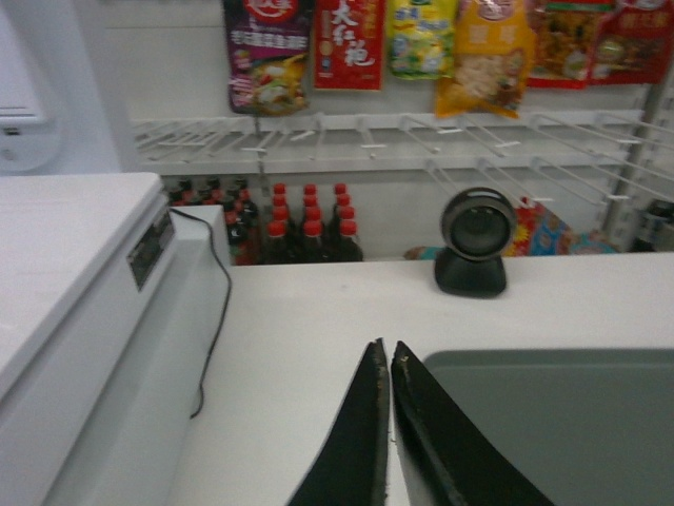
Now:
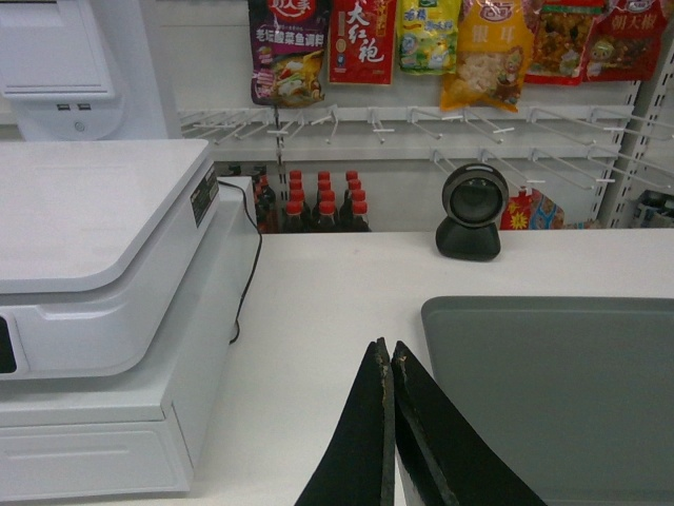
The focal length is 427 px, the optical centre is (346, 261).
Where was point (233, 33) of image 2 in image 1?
[206, 35]
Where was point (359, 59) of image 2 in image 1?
[346, 63]
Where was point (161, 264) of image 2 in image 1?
[72, 367]
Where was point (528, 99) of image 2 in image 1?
[529, 104]
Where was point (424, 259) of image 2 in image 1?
[422, 297]
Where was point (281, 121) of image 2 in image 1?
[263, 131]
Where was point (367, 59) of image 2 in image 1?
[354, 63]
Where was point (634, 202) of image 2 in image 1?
[640, 212]
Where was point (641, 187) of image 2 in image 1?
[649, 196]
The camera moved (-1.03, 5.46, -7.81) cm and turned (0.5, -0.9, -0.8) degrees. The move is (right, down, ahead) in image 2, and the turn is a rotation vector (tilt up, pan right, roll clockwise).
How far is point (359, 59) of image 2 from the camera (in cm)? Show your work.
Same point in image 1: (346, 63)
Lens distortion: small
Corrected for the turn = (346, 63) rotated by (-0.5, 0.9, 0.8) degrees = (355, 68)
Parallax in y = 68 - 59 = 9 px, too small to triangulate
Depth ≈ 92.7 cm
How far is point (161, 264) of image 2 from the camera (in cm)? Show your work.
Same point in image 1: (72, 367)
Lens distortion: small
Corrected for the turn = (72, 367) rotated by (-0.5, 0.9, 0.8) degrees = (79, 366)
Parallax in y = 366 - 264 = 102 px
Pixels from centre = 366 - 261 = 105 px
Depth = (focal length · move down - pixels from centre · move ahead) / parallax = (427 · 5.46 - 105 · (-7.81)) / 102 = (2331.42 - (-820.05)) / 102 = 3151.47 / 102 = 30.9 cm
